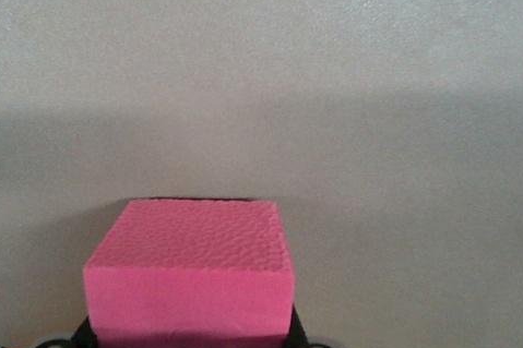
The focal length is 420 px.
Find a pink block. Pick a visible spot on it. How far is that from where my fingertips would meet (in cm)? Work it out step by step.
Where the fingertips would meet: pixel (197, 326), depth ≈ 16.4 cm
Pink block: pixel (190, 276), depth ≈ 11.6 cm
Ahead = object depth − fingertip depth = 11.6 − 16.4 = -4.8 cm
Right of the fingertips ≈ 0.1 cm
Down from the fingertips ≈ -3.2 cm
Straight-line distance = √(ahead² + right² + down²) = √((-4.8)² + 0.1² + (-3.2)²) = 5.8 cm
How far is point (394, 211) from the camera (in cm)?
19.0
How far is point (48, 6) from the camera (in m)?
0.162
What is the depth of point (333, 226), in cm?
19.0
